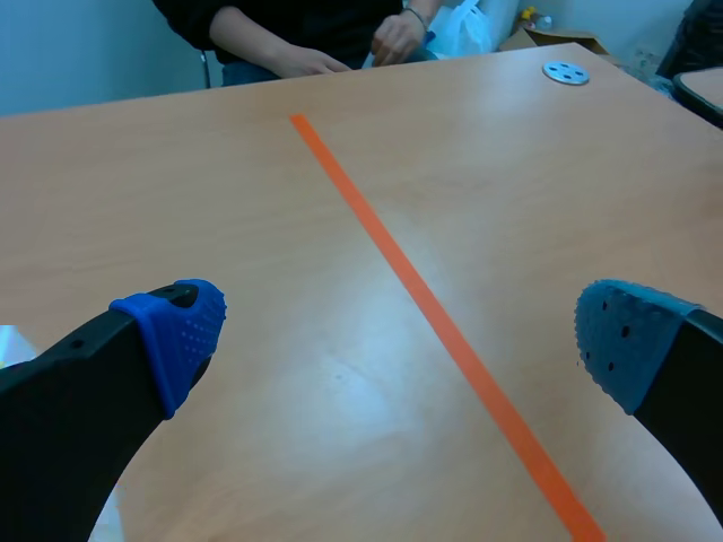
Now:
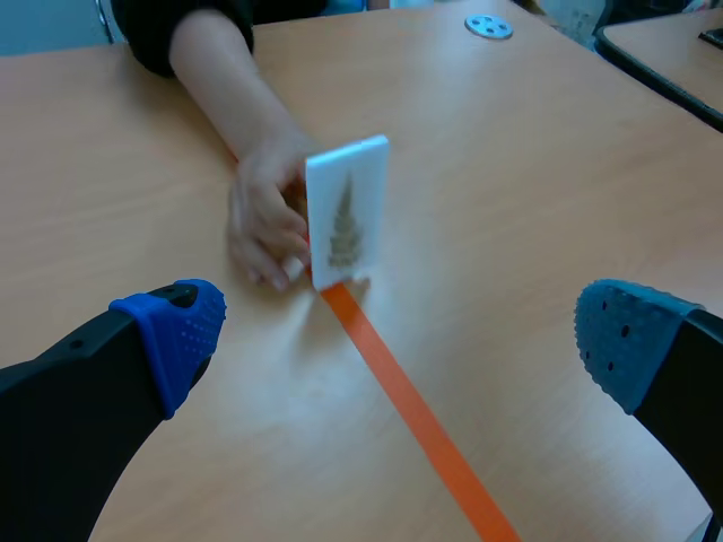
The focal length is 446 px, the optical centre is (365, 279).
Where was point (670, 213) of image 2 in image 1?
out of view
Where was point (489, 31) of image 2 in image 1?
[566, 77]
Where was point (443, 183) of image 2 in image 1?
[530, 221]
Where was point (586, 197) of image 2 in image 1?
[668, 240]
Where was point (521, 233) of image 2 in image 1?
[605, 271]
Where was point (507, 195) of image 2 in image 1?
[591, 236]
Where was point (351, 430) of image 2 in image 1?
[456, 444]
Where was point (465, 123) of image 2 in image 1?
[548, 165]
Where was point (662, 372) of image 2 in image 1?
on the gripper
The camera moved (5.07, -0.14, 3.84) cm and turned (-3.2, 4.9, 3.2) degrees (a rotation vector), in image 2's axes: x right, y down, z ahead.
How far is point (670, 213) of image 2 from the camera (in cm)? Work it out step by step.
In image 1: out of view, so can't triangulate
Depth by eye: about 44.3 cm
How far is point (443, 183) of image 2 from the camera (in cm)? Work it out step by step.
In image 1: (530, 221)
Lens distortion: small
With the camera's turn undone = (530, 221) rotated by (3.2, -4.9, -3.2) degrees = (485, 189)
Shift in x = 485 - 443 = 42 px
Pixels from centre = 485 - 365 = 120 px
Depth = (focal length * move right - pixels from centre * move ahead) / shift = (446 * 5.07 - 120 * 3.84) / 42 = (2261.22 - 460.8) / 42 = 1800.42 / 42 = 42.9 cm
